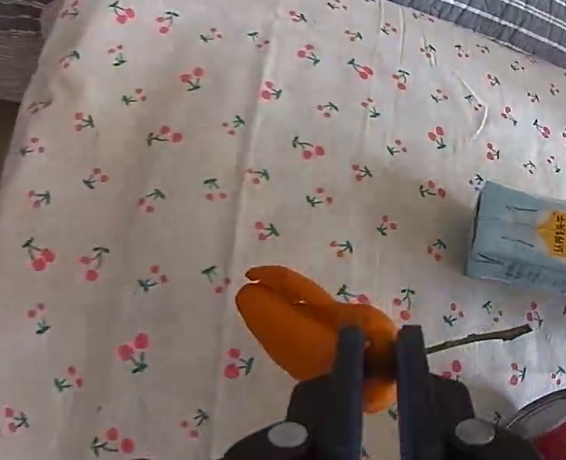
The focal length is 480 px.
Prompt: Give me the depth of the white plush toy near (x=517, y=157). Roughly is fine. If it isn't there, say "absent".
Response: absent

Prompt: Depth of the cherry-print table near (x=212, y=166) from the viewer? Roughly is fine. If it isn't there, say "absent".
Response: Looks like 24 cm.

